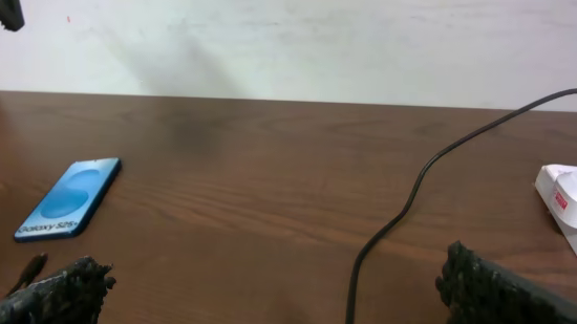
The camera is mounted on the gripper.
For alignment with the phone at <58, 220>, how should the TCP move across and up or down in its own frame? 9.2 in left, 5.8 in down.
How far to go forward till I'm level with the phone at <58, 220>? 9.7 in.
